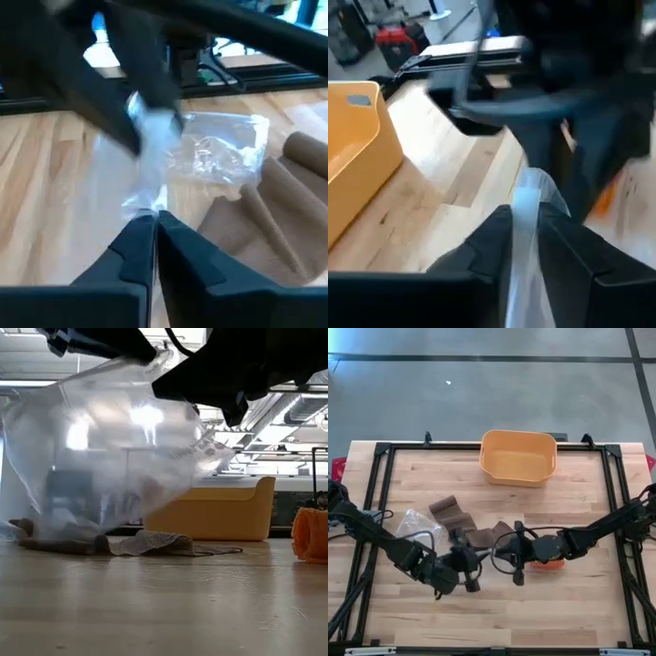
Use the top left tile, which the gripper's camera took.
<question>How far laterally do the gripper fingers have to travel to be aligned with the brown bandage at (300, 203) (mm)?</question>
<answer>156 mm to the right</answer>
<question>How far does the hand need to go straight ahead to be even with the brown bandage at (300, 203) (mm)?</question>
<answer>165 mm</answer>
